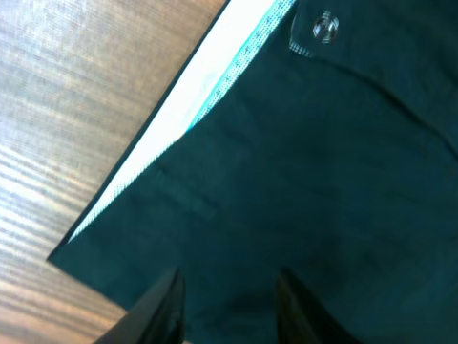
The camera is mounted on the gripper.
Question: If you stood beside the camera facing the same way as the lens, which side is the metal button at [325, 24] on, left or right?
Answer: Right

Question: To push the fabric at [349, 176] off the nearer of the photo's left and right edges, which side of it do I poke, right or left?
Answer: Left

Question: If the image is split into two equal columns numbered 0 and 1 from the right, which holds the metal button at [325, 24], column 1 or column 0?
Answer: Column 0

